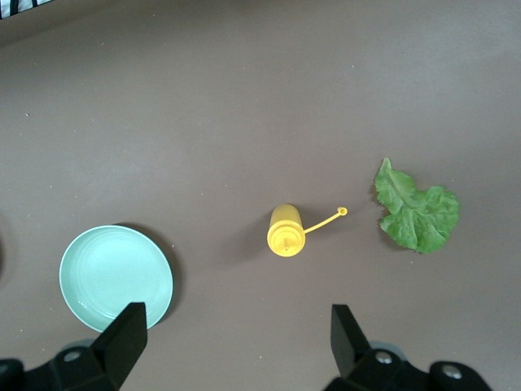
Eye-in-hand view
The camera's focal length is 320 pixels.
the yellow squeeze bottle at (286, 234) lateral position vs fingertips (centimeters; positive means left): -4
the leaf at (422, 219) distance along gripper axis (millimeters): 344
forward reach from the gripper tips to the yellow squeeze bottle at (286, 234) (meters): 0.22
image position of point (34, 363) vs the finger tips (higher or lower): lower
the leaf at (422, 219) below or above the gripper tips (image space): above
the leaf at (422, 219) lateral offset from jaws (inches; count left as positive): -11
